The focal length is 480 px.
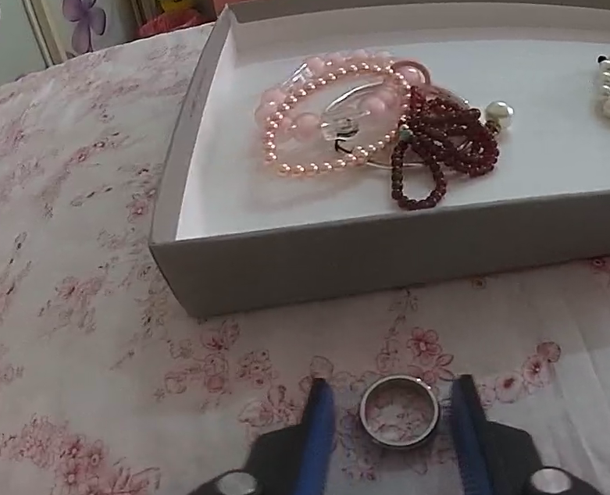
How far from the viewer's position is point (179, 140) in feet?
0.57

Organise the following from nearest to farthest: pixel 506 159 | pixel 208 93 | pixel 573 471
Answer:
pixel 573 471 → pixel 506 159 → pixel 208 93

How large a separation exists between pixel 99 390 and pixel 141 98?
194 mm

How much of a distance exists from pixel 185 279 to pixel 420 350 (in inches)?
2.85

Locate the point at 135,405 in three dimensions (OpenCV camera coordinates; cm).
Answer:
(-5.4, 4.7, 13.7)

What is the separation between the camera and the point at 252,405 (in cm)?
13.2

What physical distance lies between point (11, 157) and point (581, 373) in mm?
324

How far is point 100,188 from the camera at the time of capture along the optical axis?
8.60 inches

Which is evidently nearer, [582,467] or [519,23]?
[582,467]

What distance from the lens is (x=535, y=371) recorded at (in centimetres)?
12.3

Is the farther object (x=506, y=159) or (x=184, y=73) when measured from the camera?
(x=184, y=73)

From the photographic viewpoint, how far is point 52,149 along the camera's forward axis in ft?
0.85

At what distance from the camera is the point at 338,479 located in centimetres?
11.3

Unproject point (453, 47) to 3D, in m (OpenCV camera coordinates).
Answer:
(0.084, -0.121, 0.260)

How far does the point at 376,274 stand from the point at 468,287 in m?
0.03

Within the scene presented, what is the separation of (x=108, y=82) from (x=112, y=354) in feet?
0.76

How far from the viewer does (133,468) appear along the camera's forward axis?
12.3 cm

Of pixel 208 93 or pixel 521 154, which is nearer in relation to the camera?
pixel 521 154

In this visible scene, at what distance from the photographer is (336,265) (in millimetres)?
137

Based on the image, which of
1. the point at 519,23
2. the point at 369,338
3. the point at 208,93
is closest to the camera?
the point at 369,338

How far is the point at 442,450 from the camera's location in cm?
11.3

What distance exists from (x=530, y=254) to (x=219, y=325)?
0.334 feet

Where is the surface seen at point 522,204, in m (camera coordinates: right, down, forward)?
(0.059, -0.012, 0.120)
